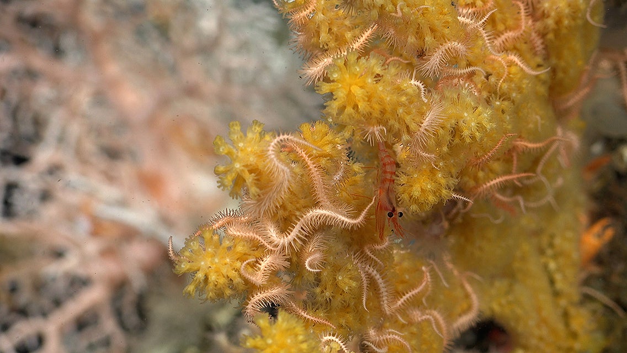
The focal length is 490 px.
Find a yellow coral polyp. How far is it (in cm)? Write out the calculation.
Location: (213, 265)
Endpoints: (182, 248), (245, 287)
Size in pixels = sqrt((245 - 182)^2 + (287 - 248)^2) = 74 px
True size ≈ 3.3 cm
Depth = focal length * true size / size in pixels = 490 * 3.3 / 74 = 21.9 cm
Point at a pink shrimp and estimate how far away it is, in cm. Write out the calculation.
Location: (387, 194)
Endpoints: (382, 238), (383, 142)
Size in pixels = sqrt((383 - 382)^2 + (238 - 142)^2) = 96 px
True size ≈ 4.6 cm
Depth = focal length * true size / size in pixels = 490 * 4.6 / 96 = 23.5 cm
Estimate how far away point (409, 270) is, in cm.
27.7
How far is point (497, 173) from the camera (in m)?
0.273
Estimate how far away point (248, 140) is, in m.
0.207
